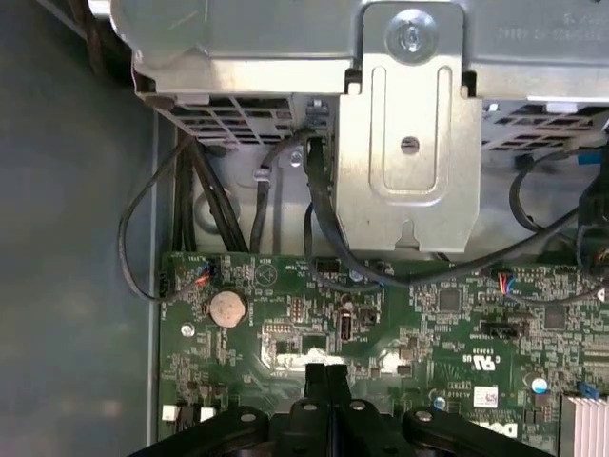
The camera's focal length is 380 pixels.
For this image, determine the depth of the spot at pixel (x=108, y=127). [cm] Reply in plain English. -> The depth of the spot at pixel (x=108, y=127) is 16.2 cm.
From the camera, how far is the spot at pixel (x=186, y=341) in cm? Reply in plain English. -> From the lens, the spot at pixel (x=186, y=341) is about 21.4 cm away.
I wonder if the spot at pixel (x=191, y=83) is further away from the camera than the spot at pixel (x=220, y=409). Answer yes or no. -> no
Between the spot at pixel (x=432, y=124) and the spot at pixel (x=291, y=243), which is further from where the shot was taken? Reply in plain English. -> Of the spot at pixel (x=291, y=243) and the spot at pixel (x=432, y=124), the more remote from the camera is the spot at pixel (x=291, y=243).
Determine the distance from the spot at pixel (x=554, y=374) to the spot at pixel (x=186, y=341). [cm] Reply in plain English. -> The distance separating the spot at pixel (x=554, y=374) and the spot at pixel (x=186, y=341) is roughly 20.6 cm.
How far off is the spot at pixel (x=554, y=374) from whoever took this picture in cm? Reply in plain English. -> The camera sees the spot at pixel (x=554, y=374) at a depth of 20.6 cm.
